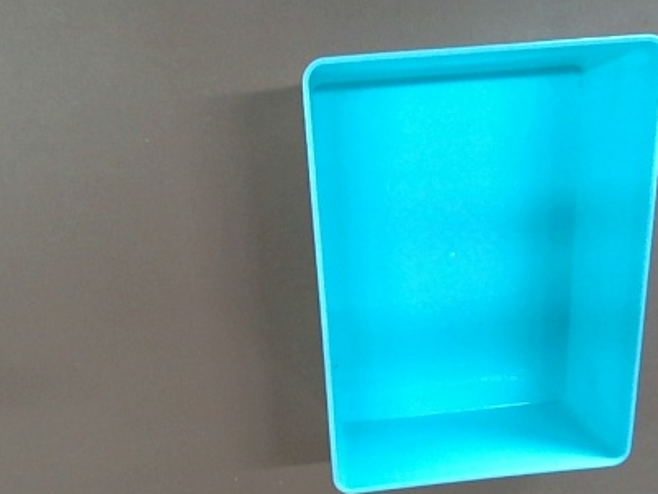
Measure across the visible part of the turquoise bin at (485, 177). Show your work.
Real size ≈ 25.8 cm
Edge pixels: (317, 276), (649, 253)
Size in pixels = √((649 − 317)² + (276 − 253)²) = 333 px
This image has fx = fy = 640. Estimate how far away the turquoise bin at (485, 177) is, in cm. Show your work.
Depth = focal length × real size / size in pixels = 640 × 25.8 / 333 = 49.6 cm
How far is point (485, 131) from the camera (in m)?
0.518
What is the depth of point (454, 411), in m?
0.598
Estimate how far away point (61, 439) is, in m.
0.578
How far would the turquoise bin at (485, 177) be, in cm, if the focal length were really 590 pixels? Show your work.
Depth = focal length × real size / size in pixels = 590 × 25.8 / 333 = 45.7 cm
